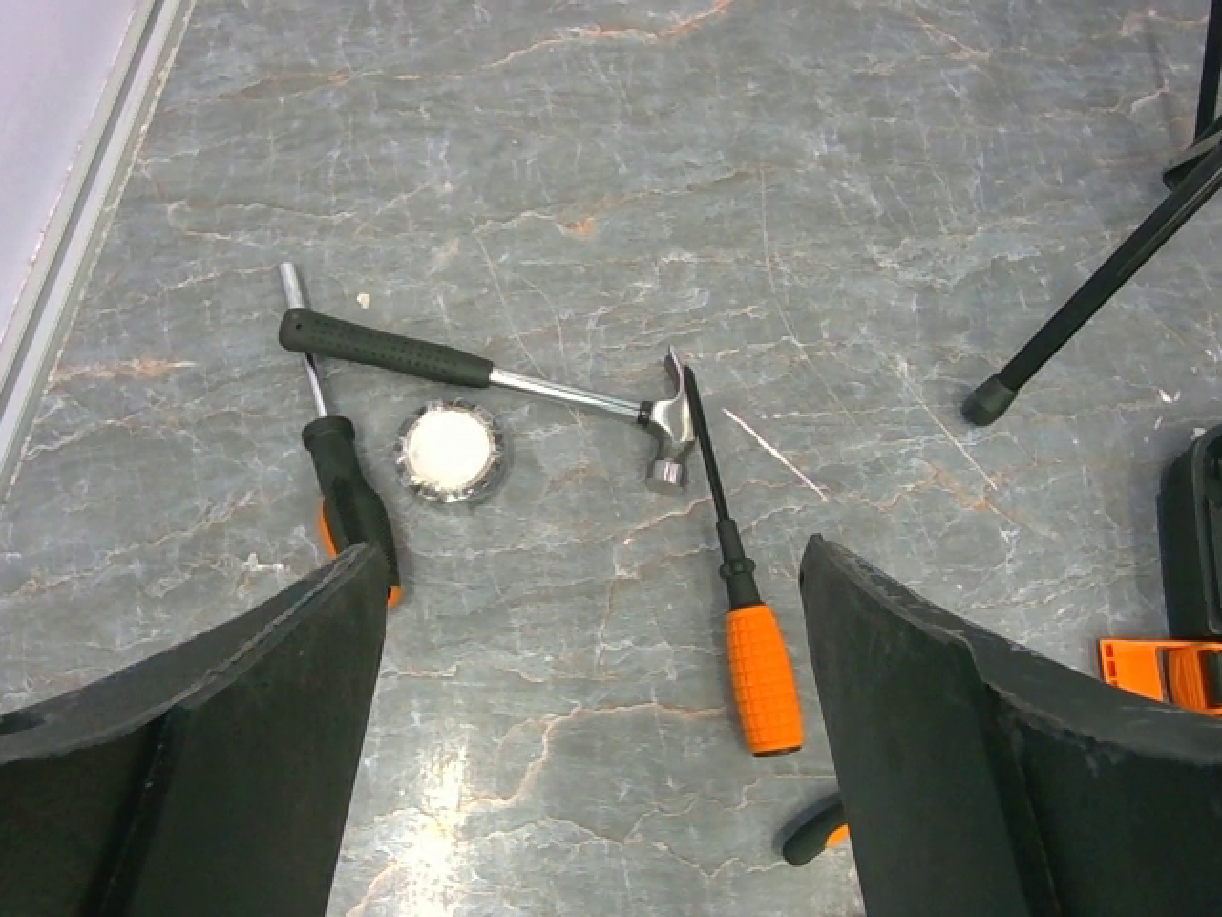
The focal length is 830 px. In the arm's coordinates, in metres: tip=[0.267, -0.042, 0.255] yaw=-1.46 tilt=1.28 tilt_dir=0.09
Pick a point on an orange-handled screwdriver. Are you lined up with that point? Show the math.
Orange-handled screwdriver: pixel (758, 660)
Where the gripper would land, going straight down: (578, 714)
Error right in the picture: about 0.078 m
Error up in the picture: about 0.020 m
Picture right, in the arm's axes = (cos(yaw), sin(yaw)) = (cos(-1.46), sin(-1.46)) = (0.111, -0.994)
Picture up, in the arm's axes = (-sin(yaw), cos(yaw)) = (0.994, 0.111)
Move = error right * picture right + error up * picture up = 0.078 * (0.111, -0.994) + 0.020 * (0.994, 0.111) = (0.029, -0.075) m
New position = tip + move = (0.267, -0.042) + (0.029, -0.075) = (0.296, -0.117) m
Distance to move = sqrt(0.029^2 + (-0.075)^2) = 0.080 m
Lined up (within 0.02 m)? 0.080 >= 0.02, so no
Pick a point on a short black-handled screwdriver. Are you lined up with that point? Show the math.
Short black-handled screwdriver: pixel (354, 524)
Where the gripper would land, going straight down: (578, 714)
Error right in the picture: about -0.101 m
Error up in the picture: about 0.079 m
Picture right, in the arm's axes = (cos(yaw), sin(yaw)) = (cos(-1.46), sin(-1.46)) = (0.111, -0.994)
Picture up, in the arm's axes = (-sin(yaw), cos(yaw)) = (0.994, 0.111)
Move = error right * picture right + error up * picture up = -0.101 * (0.111, -0.994) + 0.079 * (0.994, 0.111) = (0.067, 0.109) m
New position = tip + move = (0.267, -0.042) + (0.067, 0.109) = (0.334, 0.067) m
Distance to move = sqrt(0.067^2 + 0.109^2) = 0.128 m
Lined up (within 0.02 m)? 0.128 >= 0.02, so no
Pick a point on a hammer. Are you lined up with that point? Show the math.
Hammer: pixel (316, 333)
Where the gripper would land, going straight down: (578, 714)
Error right in the picture: about -0.131 m
Error up in the picture: about 0.178 m
Picture right, in the arm's axes = (cos(yaw), sin(yaw)) = (cos(-1.46), sin(-1.46)) = (0.111, -0.994)
Picture up, in the arm's axes = (-sin(yaw), cos(yaw)) = (0.994, 0.111)
Move = error right * picture right + error up * picture up = -0.131 * (0.111, -0.994) + 0.178 * (0.994, 0.111) = (0.162, 0.150) m
New position = tip + move = (0.267, -0.042) + (0.162, 0.150) = (0.429, 0.108) m
Distance to move = sqrt(0.162^2 + 0.150^2) = 0.221 m
Lined up (within 0.02 m)? 0.221 >= 0.02, so no
